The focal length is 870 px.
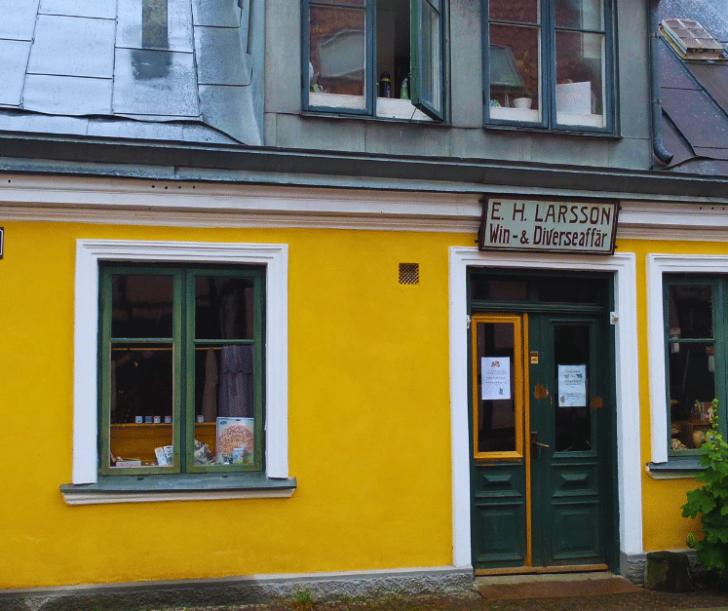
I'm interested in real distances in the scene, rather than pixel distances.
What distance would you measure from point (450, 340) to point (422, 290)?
0.48 meters

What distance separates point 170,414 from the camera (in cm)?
695

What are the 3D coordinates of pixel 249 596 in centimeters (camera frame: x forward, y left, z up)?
(678, 89, -225)

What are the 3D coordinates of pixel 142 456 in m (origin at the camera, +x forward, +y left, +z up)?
(6.91, 1.74, -1.19)

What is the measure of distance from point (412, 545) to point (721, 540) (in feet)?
8.33

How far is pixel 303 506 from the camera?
6932mm

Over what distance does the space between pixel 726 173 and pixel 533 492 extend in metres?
3.38

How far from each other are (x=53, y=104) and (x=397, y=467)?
4005mm

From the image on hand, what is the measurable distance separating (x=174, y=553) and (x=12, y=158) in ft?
10.5

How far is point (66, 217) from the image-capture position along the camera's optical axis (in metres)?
6.58

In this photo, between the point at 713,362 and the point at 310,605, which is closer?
the point at 310,605

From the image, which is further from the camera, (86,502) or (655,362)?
(655,362)

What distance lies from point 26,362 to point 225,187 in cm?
197

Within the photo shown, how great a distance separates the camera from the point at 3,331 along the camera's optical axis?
6.46m

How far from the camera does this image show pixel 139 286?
6864 millimetres

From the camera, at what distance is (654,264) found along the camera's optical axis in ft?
25.4

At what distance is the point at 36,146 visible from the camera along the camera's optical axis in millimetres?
6363

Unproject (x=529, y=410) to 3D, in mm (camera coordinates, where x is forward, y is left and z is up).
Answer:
(7786, -1480, -939)

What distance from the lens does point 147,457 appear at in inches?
272

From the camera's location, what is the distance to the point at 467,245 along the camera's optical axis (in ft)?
24.2

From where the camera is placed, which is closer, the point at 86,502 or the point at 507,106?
the point at 86,502
